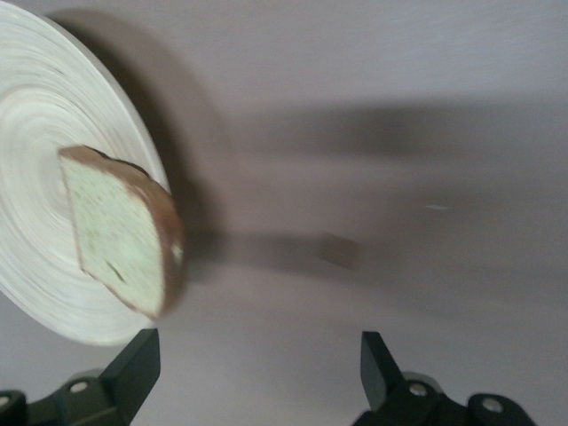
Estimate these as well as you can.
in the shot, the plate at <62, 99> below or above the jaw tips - Above.
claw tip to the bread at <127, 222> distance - 5.5 inches.
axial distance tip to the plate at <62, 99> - 5.1 inches.
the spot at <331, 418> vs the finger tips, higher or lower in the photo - Lower.
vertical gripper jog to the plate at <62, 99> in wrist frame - Up: 5.4 inches.
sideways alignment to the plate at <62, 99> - Left: 6.6 inches.
